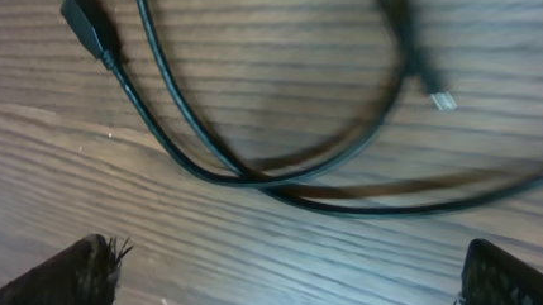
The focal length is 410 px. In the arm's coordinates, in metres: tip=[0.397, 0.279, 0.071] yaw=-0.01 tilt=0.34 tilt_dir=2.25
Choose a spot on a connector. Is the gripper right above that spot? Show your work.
Connector: pixel (91, 25)
Where the gripper would land: (337, 160)
Offset right in the image ≈ -0.109 m
Offset up in the image ≈ 0.056 m
Image right, in the arm's axes = (cos(yaw), sin(yaw)) = (cos(-0.01), sin(-0.01)) = (1.000, -0.010)
Image up, in the arm's axes = (-sin(yaw), cos(yaw)) = (0.010, 1.000)
Move = offset right × image right + offset up × image up = -0.109 × (1.000, -0.010) + 0.056 × (0.010, 1.000) = (-0.108, 0.057) m
Goal = tip + move = (0.397, 0.279) + (-0.108, 0.057) = (0.289, 0.336) m
Length of the move = √((-0.108)² + 0.057²) = 0.122 m
Lined up (within 0.02 m)? 0.122 ≥ 0.02, so no
